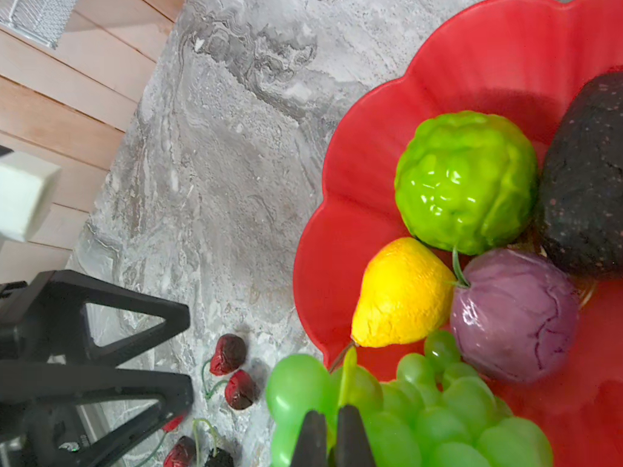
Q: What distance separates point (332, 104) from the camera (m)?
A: I'd say 0.342m.
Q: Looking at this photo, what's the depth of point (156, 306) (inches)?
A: Maybe 10.0in.
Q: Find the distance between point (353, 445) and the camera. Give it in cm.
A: About 8.1cm from the camera.
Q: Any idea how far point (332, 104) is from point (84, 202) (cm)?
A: My estimate is 50.4cm.
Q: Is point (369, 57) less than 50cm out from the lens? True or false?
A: true
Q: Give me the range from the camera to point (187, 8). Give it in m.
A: Approximately 0.565m.
